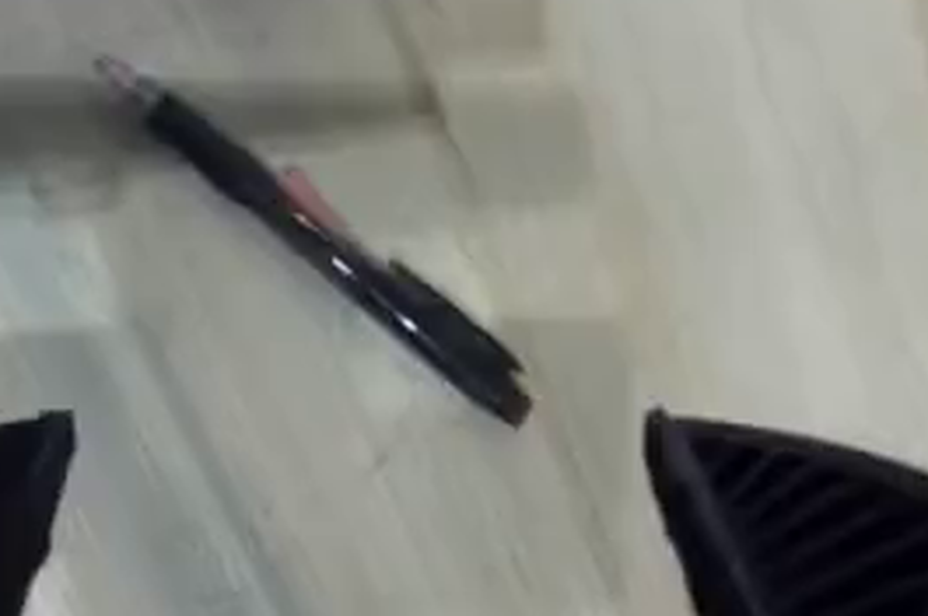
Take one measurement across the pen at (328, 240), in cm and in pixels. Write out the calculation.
Real size ≈ 14.3 cm
Opposite edges: (110, 59), (530, 408)
Size in pixels = √((530 - 110)² + (408 - 59)²) = 546 px
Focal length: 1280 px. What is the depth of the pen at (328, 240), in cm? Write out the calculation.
Distance from the camera = focal length × real size / size in pixels = 1280 × 14.3 / 546 = 33.5 cm
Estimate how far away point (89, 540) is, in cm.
34.1
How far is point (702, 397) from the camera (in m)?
0.364
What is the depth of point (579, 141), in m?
0.339
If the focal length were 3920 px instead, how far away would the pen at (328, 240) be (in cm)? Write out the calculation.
Distance from the camera = focal length × real size / size in pixels = 3920 × 14.3 / 546 = 102.7 cm
